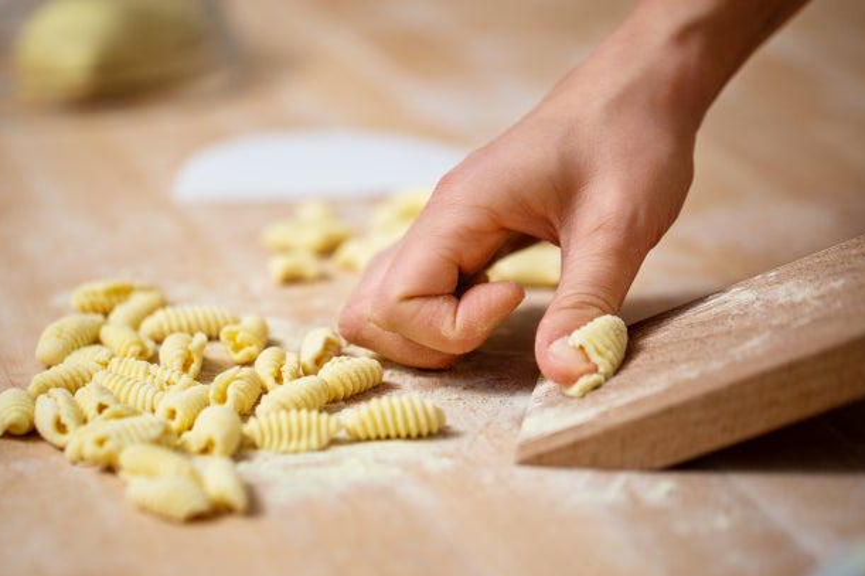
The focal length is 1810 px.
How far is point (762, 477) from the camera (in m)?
0.50
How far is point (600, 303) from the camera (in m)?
0.52
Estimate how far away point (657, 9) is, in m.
0.56
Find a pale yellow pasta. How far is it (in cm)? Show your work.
Pixel: (116, 439)
Edges: (65, 450), (170, 425)
Size in pixels = √((170 − 65)² + (450 − 425)²) = 108 px
Physical size ≈ 3.0 cm
Depth = focal length × physical size / size in pixels = 1810 × 3.0 / 108 = 50.3 cm
